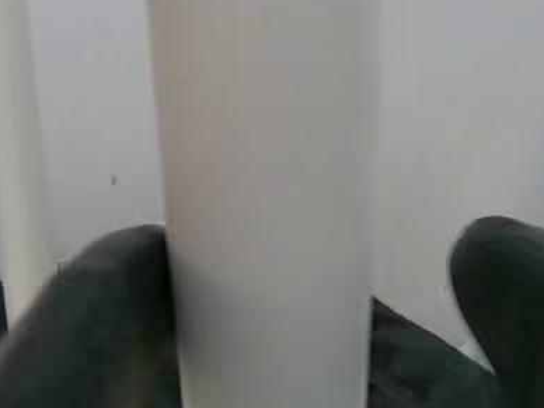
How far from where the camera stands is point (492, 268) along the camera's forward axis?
86 mm

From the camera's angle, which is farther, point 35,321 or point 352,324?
point 352,324

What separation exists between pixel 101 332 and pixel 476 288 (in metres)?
0.058

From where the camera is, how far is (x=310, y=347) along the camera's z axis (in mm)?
84

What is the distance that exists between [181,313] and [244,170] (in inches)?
1.03

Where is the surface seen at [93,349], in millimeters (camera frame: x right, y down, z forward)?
(-20, 16, 63)

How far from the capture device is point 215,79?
0.075 metres

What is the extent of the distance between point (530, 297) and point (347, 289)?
25 mm

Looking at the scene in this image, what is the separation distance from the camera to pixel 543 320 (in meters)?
0.073

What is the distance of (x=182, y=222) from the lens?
0.083 m

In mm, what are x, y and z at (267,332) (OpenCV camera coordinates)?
(-1, 19, 83)

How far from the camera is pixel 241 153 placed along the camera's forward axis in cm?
7.6

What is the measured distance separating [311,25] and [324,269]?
0.110ft

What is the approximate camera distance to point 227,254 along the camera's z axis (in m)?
0.081

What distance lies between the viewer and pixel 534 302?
75 mm

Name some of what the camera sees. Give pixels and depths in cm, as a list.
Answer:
- white plastic tube leg (260, 163): 7.6 cm
